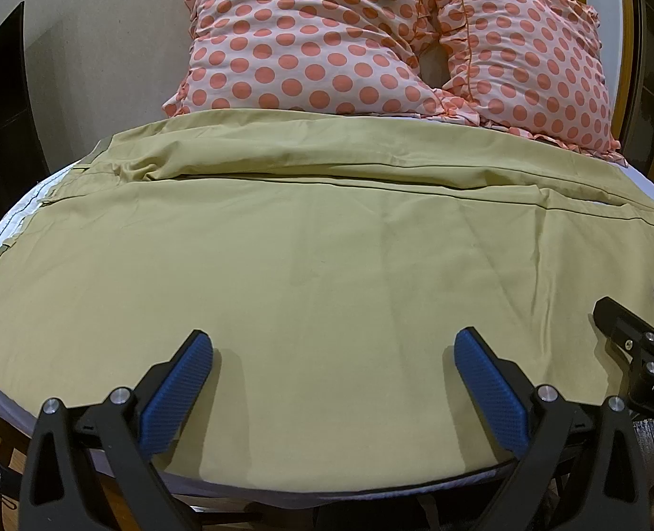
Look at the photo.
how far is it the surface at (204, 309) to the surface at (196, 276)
2.5 centimetres.

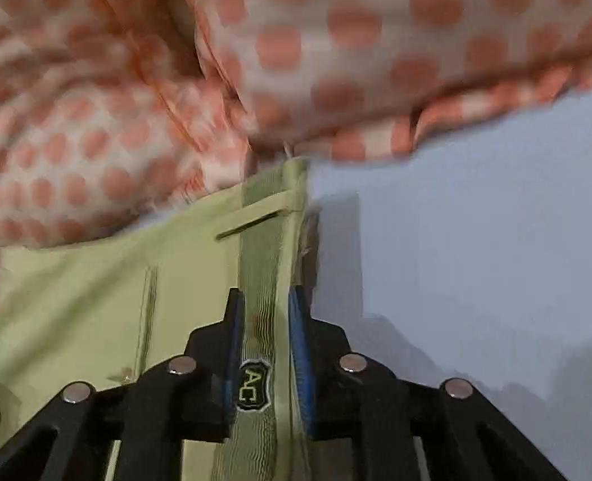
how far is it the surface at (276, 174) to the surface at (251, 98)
6.5 centimetres.

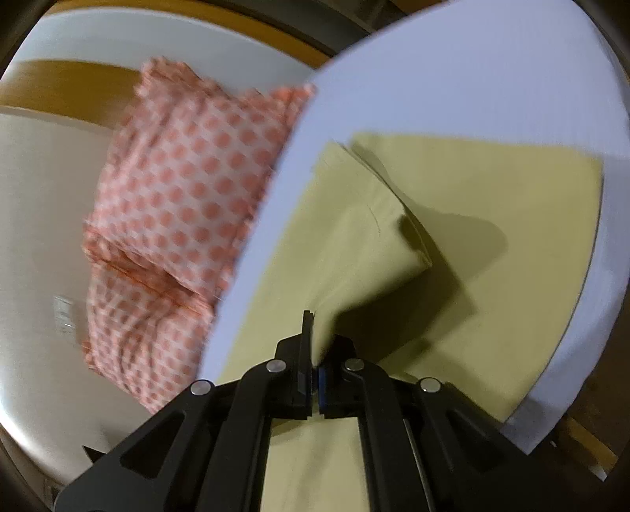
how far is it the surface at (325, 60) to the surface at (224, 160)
46.4 centimetres.

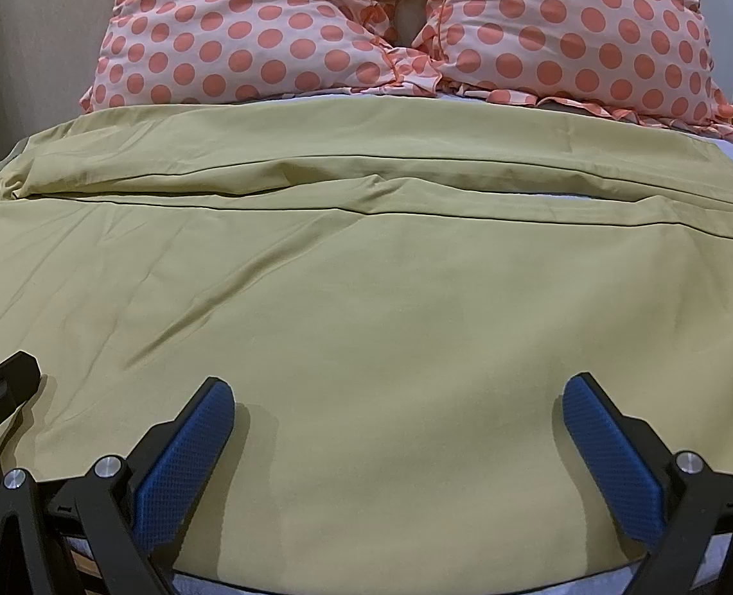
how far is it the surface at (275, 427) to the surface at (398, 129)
22.0 centimetres.

